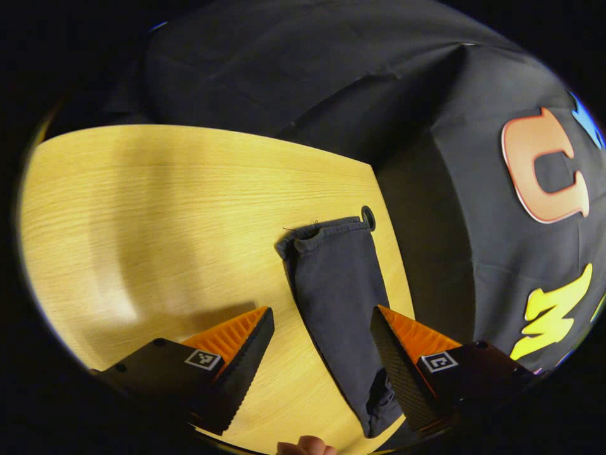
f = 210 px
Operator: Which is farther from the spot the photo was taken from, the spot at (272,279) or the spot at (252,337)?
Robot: the spot at (272,279)
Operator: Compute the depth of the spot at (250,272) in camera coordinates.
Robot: approximately 15.3 cm
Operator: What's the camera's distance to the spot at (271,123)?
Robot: approximately 52.4 cm
